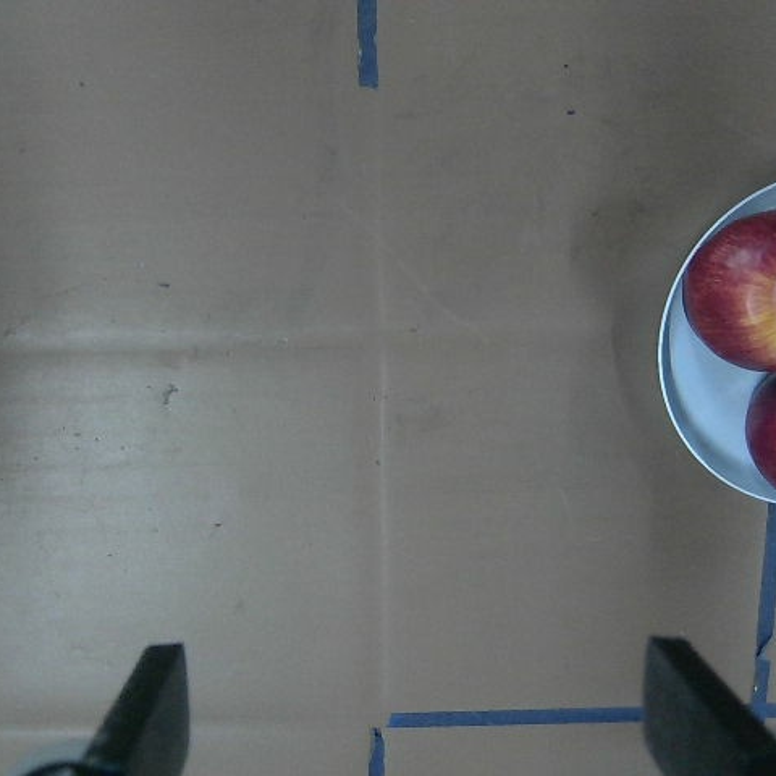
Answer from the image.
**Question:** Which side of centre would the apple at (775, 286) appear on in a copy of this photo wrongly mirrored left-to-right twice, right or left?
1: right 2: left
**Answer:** 1

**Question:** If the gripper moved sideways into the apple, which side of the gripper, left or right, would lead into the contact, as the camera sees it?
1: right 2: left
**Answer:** 1

